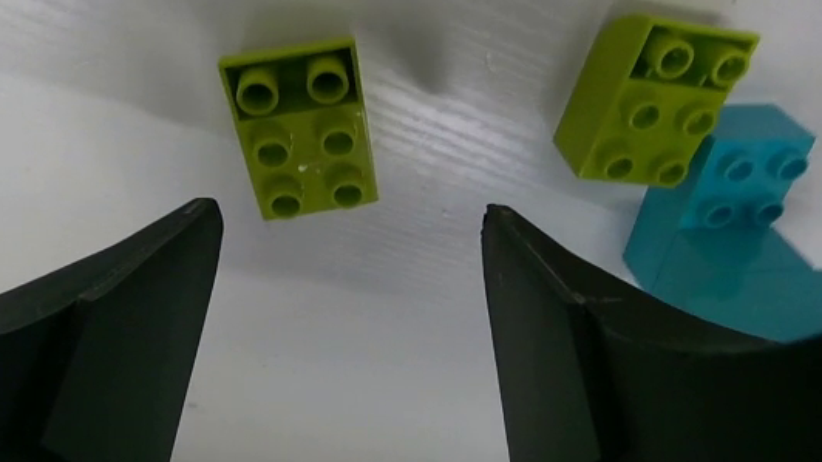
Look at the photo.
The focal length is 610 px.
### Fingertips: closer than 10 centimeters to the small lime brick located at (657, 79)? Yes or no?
Yes

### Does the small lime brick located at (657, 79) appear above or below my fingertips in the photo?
Above

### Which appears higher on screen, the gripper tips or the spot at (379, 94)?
The spot at (379, 94)

